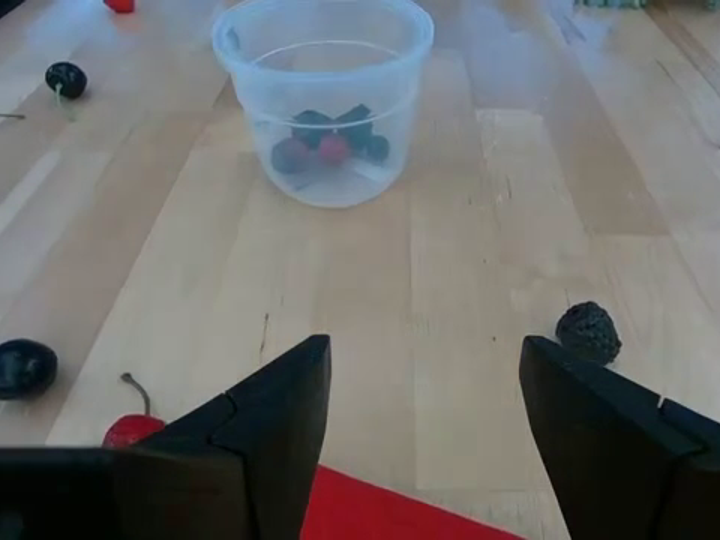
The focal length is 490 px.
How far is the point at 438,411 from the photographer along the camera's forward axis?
189 mm

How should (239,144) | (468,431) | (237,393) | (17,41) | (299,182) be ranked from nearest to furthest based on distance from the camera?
(237,393) < (468,431) < (299,182) < (239,144) < (17,41)

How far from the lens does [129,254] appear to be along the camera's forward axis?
253 millimetres

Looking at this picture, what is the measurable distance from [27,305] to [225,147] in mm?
145

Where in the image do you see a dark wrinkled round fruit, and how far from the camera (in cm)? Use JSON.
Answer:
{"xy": [590, 330], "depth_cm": 19.4}

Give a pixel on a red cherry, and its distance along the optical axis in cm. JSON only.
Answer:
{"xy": [128, 429], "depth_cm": 16.8}

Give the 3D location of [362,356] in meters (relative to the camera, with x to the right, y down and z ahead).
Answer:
(0.001, 0.037, 0.207)

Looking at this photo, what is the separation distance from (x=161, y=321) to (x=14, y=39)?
368 mm

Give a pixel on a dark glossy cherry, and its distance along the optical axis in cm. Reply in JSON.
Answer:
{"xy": [17, 368], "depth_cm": 18.8}

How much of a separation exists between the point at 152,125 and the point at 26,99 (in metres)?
0.107

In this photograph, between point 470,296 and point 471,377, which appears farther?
point 470,296

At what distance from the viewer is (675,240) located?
0.817 ft

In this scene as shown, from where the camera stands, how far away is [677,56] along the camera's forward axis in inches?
15.67

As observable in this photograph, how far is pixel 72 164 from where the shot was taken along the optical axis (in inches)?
12.14

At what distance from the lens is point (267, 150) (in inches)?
9.94

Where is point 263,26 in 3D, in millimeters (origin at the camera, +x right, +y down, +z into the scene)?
(-51, -128, 259)

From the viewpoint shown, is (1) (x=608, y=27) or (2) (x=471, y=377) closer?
(2) (x=471, y=377)

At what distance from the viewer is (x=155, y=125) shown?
337 mm

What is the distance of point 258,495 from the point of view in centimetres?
6.4

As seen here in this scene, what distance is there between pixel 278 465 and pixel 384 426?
0.397 feet
